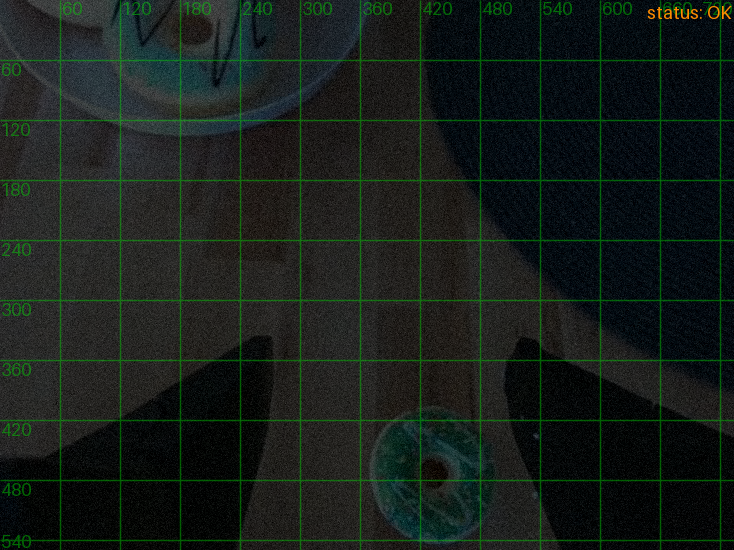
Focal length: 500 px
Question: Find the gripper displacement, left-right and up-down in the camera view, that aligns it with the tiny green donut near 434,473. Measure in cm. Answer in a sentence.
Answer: Relative to where the gripper currently aims, the tiny green donut near 434,473 lies 2.2 centimetres right and 8.4 centimetres down.

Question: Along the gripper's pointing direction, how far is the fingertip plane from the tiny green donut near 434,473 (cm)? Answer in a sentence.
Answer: The along-axis distance from the fingertips to the tiny green donut near 434,473 works out to 6.2 centimetres.

